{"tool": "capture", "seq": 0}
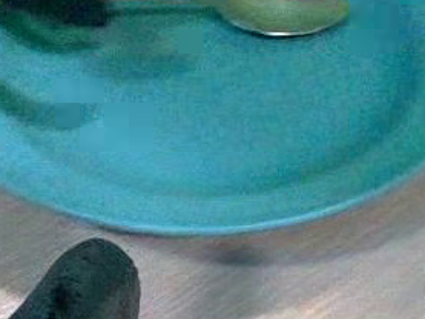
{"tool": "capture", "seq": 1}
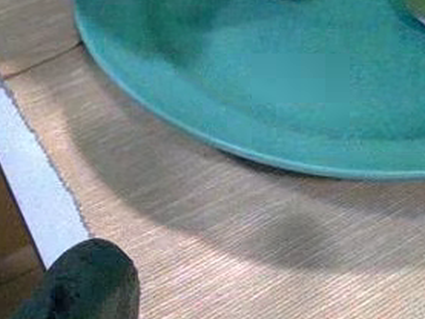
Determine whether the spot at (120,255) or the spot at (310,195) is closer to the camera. spot at (120,255)
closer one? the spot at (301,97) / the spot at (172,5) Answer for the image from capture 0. spot at (301,97)
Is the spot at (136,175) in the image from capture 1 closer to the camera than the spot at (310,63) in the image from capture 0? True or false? true
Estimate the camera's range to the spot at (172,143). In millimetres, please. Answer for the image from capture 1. 233
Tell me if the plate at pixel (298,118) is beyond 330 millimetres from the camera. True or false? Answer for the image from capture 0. false
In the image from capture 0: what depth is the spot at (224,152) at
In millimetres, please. 243
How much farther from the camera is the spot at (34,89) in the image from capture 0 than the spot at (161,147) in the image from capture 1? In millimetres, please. 37
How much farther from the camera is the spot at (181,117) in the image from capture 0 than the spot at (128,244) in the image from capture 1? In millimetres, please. 51
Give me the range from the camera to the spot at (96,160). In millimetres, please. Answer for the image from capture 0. 243
